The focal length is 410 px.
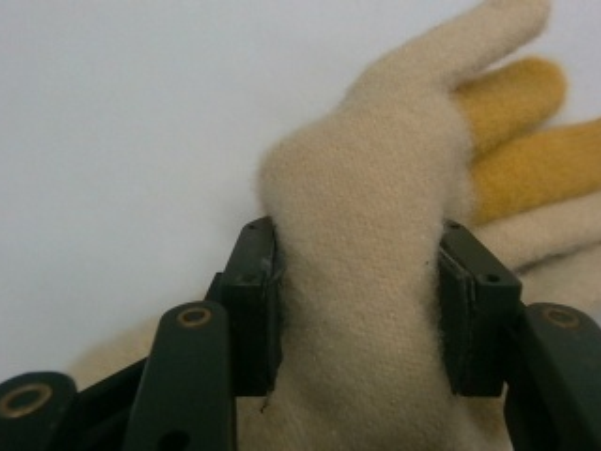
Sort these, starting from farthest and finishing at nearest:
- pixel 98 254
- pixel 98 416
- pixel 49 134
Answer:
pixel 49 134
pixel 98 254
pixel 98 416

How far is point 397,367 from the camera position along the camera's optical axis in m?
0.074

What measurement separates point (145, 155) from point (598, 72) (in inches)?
7.71

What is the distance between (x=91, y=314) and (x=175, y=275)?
29 millimetres

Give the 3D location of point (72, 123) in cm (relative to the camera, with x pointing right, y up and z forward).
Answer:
(-9.5, 4.3, 17.2)

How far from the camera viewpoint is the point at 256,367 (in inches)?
2.98

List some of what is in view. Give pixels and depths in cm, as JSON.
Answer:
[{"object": "cream knitted glove", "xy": [369, 179], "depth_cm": 8.5}]

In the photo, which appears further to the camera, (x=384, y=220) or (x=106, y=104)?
(x=106, y=104)

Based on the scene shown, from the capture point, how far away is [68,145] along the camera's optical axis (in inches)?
6.57

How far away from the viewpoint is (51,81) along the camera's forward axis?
18.4cm

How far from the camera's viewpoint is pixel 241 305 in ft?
0.246

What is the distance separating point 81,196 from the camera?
155 mm

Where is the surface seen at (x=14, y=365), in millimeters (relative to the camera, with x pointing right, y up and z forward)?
(-88, -43, 127)

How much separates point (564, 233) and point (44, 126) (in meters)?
0.194

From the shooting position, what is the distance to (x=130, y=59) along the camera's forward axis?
18.6cm

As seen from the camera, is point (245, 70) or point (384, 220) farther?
point (245, 70)

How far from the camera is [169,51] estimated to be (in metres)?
0.187

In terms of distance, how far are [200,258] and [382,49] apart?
0.117 metres
